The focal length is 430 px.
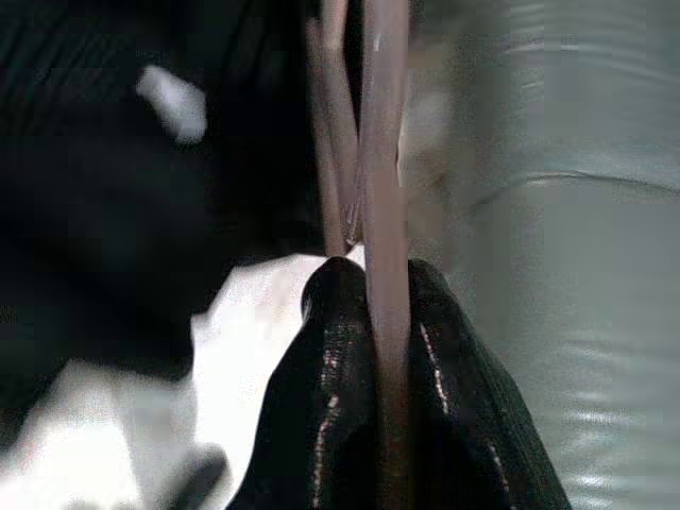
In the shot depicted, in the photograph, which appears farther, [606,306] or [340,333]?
[606,306]

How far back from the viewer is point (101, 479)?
653mm

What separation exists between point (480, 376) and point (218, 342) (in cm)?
72.8

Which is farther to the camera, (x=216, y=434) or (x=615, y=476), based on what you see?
(x=216, y=434)

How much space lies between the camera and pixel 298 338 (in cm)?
6.7

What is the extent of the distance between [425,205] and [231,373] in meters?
0.477

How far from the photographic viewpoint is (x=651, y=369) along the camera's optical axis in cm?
36.8

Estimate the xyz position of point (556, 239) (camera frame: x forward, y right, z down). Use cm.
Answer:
(41.0, 20.8, -1.1)

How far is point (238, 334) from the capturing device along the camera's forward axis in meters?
0.743

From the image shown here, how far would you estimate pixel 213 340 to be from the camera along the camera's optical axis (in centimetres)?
73.6

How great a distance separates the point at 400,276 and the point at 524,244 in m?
0.396

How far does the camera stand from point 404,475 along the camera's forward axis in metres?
0.064

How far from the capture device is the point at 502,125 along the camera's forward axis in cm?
49.0

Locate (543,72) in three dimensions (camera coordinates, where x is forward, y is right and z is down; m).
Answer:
(0.463, 0.222, -0.195)

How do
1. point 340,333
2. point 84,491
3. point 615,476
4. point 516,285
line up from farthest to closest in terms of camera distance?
point 84,491, point 516,285, point 615,476, point 340,333

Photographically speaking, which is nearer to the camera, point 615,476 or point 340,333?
point 340,333

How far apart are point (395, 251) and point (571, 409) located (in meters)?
0.370

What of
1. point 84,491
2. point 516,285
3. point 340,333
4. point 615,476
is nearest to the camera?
point 340,333

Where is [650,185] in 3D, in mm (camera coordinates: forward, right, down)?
(426, 312, -66)

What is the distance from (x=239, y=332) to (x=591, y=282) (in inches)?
21.73

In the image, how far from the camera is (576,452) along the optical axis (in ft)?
1.150

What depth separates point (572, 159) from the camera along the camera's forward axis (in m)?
0.428
